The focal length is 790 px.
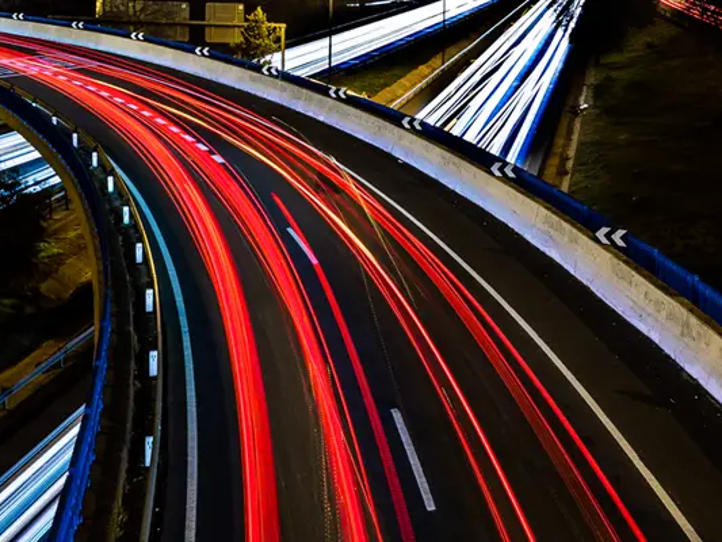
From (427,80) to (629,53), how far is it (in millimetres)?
16310

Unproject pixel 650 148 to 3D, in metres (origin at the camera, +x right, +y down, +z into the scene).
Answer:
(14.21, -6.02, 39.58)

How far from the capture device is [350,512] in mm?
10876

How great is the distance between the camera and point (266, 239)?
2112 centimetres

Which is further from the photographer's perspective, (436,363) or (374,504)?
(436,363)

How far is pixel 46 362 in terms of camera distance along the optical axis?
25123 mm

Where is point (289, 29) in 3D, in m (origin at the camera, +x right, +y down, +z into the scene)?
(-6.23, -20.96, 68.07)

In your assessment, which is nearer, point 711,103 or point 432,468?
point 432,468

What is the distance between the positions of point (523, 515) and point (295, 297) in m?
8.17

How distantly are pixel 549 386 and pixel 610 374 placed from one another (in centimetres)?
130

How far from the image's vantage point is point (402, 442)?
12494mm

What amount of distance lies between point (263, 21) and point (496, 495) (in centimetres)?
4926

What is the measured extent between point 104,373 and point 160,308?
4.44 metres

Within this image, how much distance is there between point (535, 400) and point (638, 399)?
1.78 metres

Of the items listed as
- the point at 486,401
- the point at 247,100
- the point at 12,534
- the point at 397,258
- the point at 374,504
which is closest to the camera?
the point at 374,504

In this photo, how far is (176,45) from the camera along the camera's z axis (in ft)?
150

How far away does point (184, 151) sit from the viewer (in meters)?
28.9

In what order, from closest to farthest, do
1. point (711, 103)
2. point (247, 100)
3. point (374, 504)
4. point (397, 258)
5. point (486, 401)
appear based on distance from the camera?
point (374, 504), point (486, 401), point (397, 258), point (247, 100), point (711, 103)

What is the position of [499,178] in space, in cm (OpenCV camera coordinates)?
(411, -277, 2377)

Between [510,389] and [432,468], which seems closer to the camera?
[432,468]

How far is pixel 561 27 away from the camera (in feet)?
199

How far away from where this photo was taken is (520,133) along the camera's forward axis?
4058 cm

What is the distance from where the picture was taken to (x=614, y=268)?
17.8 metres
